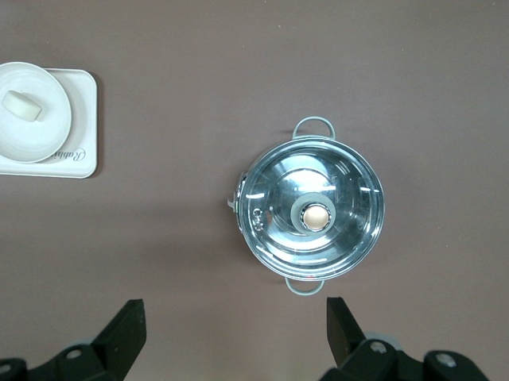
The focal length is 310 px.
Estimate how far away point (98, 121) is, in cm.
63.5
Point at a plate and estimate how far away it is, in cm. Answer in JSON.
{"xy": [27, 142], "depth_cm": 63.6}
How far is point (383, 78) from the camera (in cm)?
61.4
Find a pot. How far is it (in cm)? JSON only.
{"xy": [306, 204], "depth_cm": 47.0}
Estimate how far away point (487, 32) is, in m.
0.601
